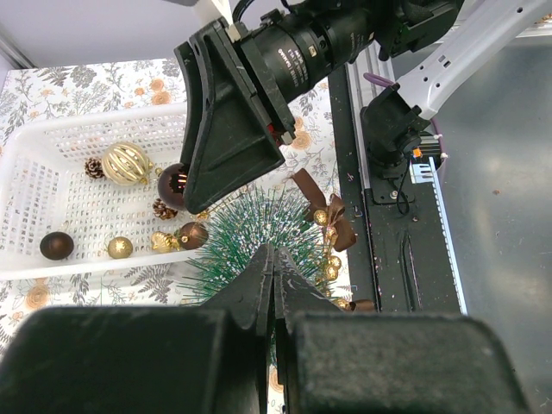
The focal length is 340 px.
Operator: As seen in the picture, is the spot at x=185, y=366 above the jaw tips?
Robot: no
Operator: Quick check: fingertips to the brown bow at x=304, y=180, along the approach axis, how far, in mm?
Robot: 203 millimeters
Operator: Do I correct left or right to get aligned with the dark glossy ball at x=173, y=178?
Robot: left
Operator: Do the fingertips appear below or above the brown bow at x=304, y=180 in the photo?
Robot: below
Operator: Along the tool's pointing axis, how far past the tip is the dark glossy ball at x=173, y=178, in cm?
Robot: 10.0 centimeters
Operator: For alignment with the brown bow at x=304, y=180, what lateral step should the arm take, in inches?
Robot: 1.3 inches to the right
